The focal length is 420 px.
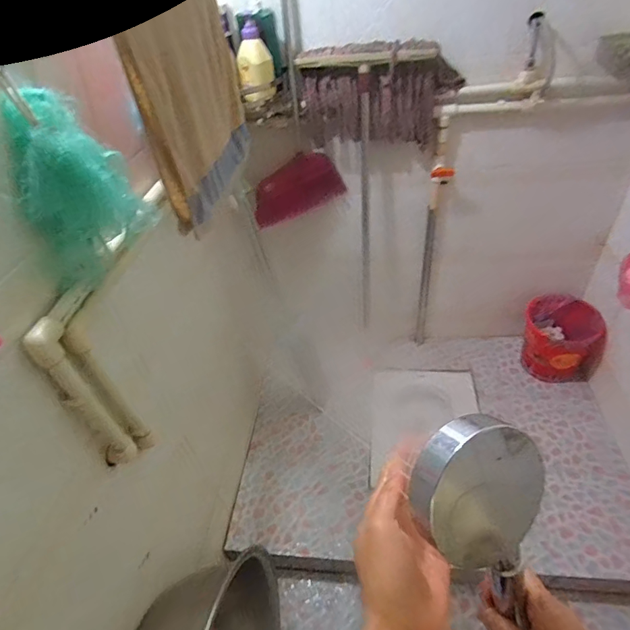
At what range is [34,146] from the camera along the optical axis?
51.8 centimetres

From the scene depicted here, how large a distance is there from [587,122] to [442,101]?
1.410ft

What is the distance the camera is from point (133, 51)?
17.02 inches

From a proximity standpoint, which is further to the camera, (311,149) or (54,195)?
(311,149)

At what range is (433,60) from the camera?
1.098m

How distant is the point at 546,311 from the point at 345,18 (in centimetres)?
118.0

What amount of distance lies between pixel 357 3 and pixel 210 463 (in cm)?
129.5

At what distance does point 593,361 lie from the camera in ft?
4.786

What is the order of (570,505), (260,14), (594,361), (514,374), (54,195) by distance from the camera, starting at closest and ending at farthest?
(54,195) < (260,14) < (570,505) < (594,361) < (514,374)

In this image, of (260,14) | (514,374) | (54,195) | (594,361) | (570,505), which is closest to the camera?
(54,195)

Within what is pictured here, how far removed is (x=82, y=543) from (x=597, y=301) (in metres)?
1.652

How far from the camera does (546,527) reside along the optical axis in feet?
3.949

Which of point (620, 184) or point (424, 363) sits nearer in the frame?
point (620, 184)

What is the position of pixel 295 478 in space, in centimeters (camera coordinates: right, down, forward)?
(-6.4, 54.4, 138.9)

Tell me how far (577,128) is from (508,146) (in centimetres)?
18.4

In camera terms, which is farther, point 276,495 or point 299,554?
point 276,495

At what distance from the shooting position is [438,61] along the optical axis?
1101mm

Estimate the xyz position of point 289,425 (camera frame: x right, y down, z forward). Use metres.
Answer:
(-0.089, 0.388, 1.461)

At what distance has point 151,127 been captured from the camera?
1.573 ft

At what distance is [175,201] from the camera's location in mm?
543

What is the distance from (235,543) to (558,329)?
136.3 cm

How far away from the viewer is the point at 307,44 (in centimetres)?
114.1

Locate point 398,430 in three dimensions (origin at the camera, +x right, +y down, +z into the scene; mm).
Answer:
(312, 433, 1563)
